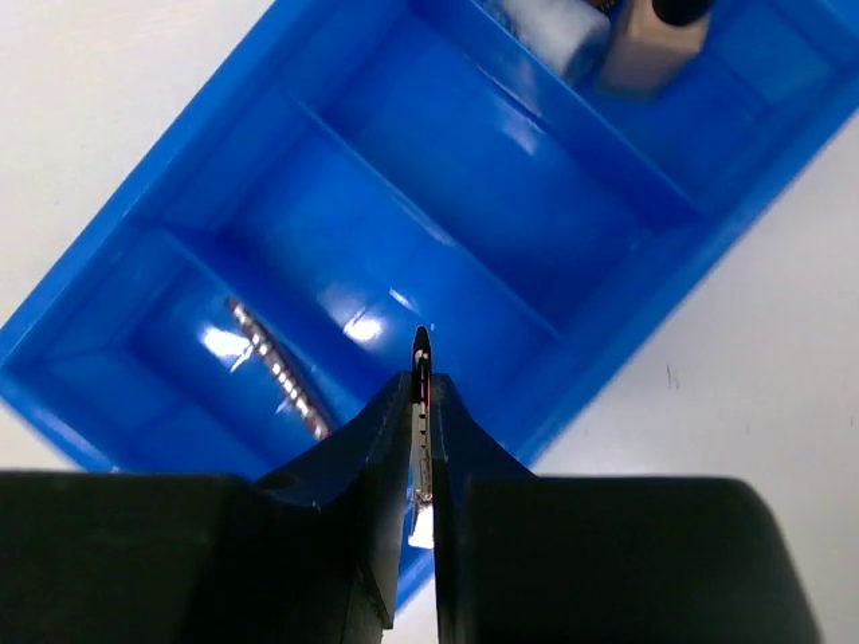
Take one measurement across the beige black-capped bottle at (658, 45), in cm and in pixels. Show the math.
Actual size ≈ 3.5 cm
Endpoints: (615, 31), (693, 57)
Size in the image = √((693 - 615)² + (57 - 31)²) = 82 px
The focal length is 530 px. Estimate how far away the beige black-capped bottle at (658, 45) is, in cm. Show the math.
Depth = focal length × actual size / size in the image = 530 × 3.5 / 82 = 22.6 cm
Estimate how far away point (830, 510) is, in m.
0.30
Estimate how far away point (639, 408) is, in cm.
29.8
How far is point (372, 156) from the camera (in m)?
0.28
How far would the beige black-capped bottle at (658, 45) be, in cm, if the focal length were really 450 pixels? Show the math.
Depth = focal length × actual size / size in the image = 450 × 3.5 / 82 = 19.2 cm
